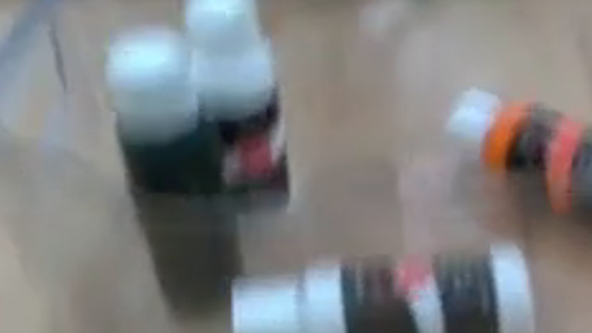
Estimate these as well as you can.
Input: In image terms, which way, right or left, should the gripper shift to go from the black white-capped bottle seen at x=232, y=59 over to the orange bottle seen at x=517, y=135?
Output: Right
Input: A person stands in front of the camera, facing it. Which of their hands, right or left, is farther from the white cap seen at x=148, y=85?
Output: Left
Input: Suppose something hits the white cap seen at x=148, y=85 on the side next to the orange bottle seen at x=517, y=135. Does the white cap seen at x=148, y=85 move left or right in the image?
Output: Left
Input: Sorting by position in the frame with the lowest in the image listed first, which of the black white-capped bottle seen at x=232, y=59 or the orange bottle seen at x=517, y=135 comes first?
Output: The orange bottle
